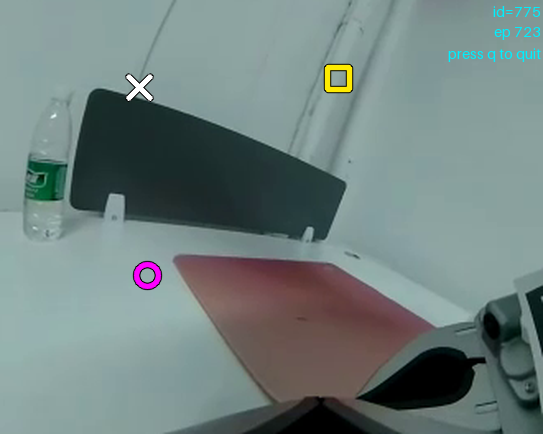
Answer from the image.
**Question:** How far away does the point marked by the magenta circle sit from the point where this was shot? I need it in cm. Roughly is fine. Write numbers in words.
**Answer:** Thirty-three centimetres

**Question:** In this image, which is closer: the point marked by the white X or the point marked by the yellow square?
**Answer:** The point marked by the white X

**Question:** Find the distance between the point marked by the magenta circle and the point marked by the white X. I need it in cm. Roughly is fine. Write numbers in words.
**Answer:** Forty-eight centimetres

